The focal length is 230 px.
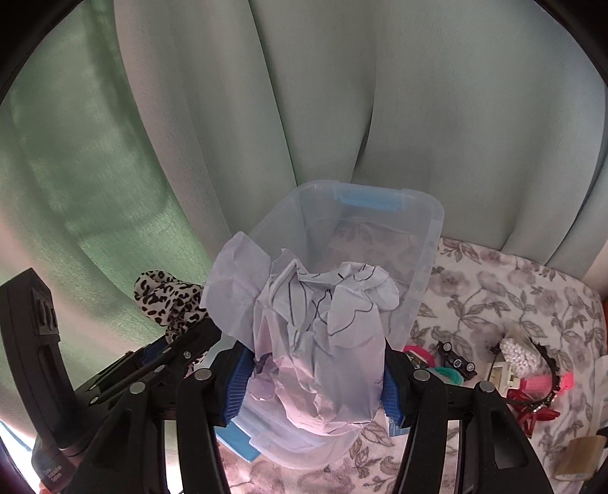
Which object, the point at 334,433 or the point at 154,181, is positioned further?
the point at 154,181

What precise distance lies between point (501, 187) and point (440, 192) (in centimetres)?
10.9

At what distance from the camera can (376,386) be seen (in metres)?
0.088

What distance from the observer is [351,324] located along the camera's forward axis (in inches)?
3.59

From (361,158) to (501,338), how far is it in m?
0.368

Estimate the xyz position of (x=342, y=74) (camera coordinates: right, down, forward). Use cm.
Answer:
(4.9, -26.8, 23.9)

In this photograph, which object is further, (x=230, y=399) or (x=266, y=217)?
(x=266, y=217)

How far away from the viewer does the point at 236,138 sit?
0.256m

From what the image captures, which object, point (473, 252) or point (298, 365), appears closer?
point (298, 365)

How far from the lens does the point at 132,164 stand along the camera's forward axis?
212 mm

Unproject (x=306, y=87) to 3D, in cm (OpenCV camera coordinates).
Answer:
(-0.1, -25.7, 26.0)

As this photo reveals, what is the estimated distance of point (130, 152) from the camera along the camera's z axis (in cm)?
20.1

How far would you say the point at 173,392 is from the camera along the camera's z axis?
7.0cm

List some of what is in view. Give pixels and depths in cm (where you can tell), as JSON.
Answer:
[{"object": "scrunchie", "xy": [167, 300]}, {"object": "black headband", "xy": [547, 380]}, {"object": "black toy car", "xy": [456, 359], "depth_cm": 24.9}, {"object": "flowered cloth", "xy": [494, 289], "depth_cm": 29.5}]

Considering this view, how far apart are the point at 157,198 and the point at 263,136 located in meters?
0.165

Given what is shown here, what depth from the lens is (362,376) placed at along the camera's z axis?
0.088m

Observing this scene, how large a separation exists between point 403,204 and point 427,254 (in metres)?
0.110

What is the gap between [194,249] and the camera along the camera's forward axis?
33.6cm
